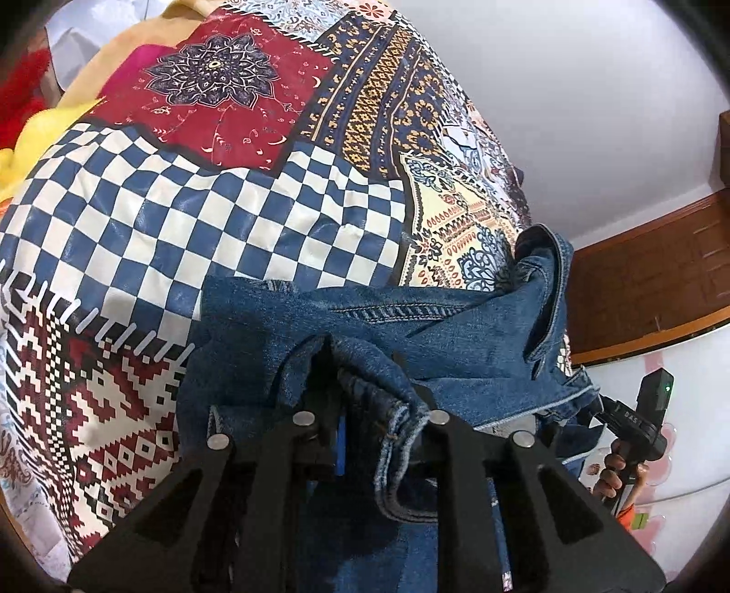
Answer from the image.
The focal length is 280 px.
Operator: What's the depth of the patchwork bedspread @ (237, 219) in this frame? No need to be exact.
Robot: The patchwork bedspread @ (237, 219) sits 0.13 m from the camera.
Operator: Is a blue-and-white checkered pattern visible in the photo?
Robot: Yes, it is.
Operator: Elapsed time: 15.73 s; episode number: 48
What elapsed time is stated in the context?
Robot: The stated elapsed time is 15.73 s.
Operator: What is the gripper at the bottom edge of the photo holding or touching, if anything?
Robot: The gripper is touching a blue denim garment.
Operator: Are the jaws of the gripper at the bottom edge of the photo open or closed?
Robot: Partly open.
